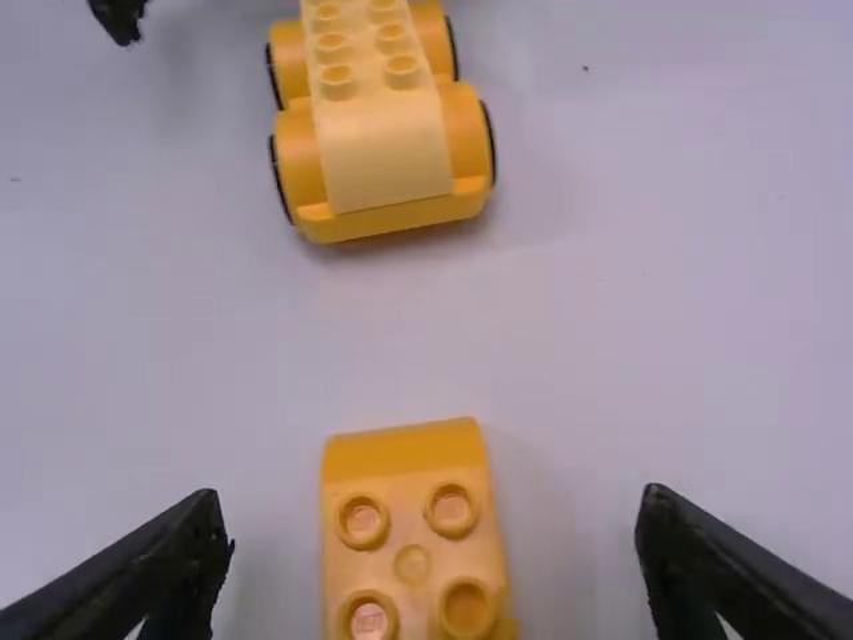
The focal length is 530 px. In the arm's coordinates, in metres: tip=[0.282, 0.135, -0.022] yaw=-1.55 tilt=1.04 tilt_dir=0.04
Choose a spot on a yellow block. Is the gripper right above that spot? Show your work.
Yellow block: pixel (413, 546)
Going straight down, the gripper lands at: (431, 517)
Gap right in the picture ≈ -0.003 m
Gap up in the picture ≈ -0.005 m
Picture right, in the arm's axes = (cos(yaw), sin(yaw)) = (cos(-1.55), sin(-1.55)) = (0.021, -1.000)
Picture up, in the arm's axes = (-sin(yaw), cos(yaw)) = (1.000, 0.021)
Move = gap right · picture right + gap up · picture up = -0.003 · (0.021, -1.000) + (-0.005) · (1.000, 0.021) = (-0.005, 0.003) m
Target = tip + move = (0.282, 0.135) + (-0.005, 0.003) = (0.277, 0.138) m
Distance to move = √((-0.005)² + 0.003²) = 0.006 m
Lined up (within 0.02 m)? 0.006 < 0.02, so yes
